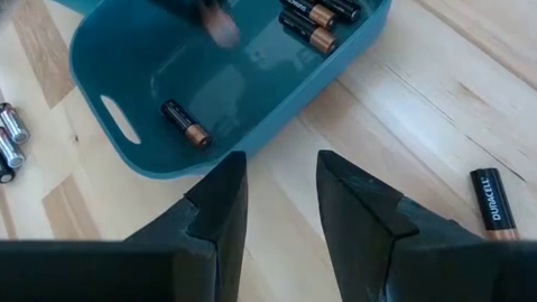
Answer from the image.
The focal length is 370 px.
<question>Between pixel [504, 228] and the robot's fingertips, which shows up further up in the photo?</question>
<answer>the robot's fingertips</answer>
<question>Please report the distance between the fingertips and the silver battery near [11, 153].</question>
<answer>32.1 cm</answer>
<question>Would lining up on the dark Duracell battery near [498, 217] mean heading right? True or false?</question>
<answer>true</answer>
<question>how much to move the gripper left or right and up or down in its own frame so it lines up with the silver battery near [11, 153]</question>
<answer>22.7 cm left / 10.1 cm down</answer>
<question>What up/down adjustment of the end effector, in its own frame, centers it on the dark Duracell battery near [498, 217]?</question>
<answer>6.4 cm down</answer>
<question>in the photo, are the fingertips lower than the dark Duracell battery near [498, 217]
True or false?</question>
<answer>false</answer>
